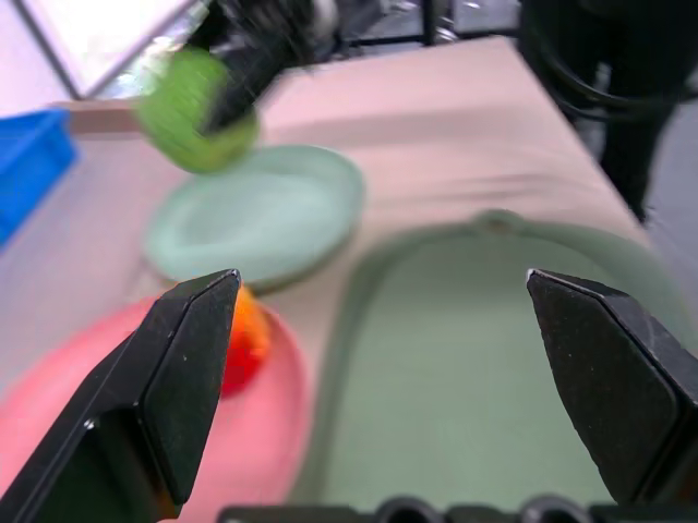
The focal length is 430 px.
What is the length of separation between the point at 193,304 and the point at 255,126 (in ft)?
0.669

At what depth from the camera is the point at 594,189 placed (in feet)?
1.138

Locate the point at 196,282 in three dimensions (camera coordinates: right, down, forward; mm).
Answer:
(-31, 4, 89)

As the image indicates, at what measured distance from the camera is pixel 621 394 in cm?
7.0

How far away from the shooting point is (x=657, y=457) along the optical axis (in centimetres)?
6.3

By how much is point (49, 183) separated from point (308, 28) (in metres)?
0.458

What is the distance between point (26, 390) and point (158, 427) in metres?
0.289

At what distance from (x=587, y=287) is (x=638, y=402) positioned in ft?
0.079

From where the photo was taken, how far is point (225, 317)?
0.092 m

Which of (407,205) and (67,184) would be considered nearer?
(407,205)

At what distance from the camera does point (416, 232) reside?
0.342m

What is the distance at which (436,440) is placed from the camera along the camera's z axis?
218mm

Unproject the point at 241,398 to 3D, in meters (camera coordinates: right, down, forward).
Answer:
(-0.064, 0.080, 0.254)

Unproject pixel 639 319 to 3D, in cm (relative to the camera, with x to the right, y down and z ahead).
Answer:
(4.9, 1.0, 7.2)

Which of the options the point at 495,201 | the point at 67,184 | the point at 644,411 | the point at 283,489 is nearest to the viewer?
the point at 644,411

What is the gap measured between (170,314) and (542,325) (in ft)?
0.259

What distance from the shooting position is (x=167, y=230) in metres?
0.390

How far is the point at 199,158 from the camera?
0.815ft

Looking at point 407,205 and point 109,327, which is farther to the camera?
point 407,205

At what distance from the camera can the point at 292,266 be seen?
0.327 metres

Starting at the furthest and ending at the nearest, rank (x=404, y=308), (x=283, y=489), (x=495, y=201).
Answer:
(x=495, y=201), (x=404, y=308), (x=283, y=489)

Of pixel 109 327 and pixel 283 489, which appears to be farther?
pixel 109 327

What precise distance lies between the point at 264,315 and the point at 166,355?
0.713 ft
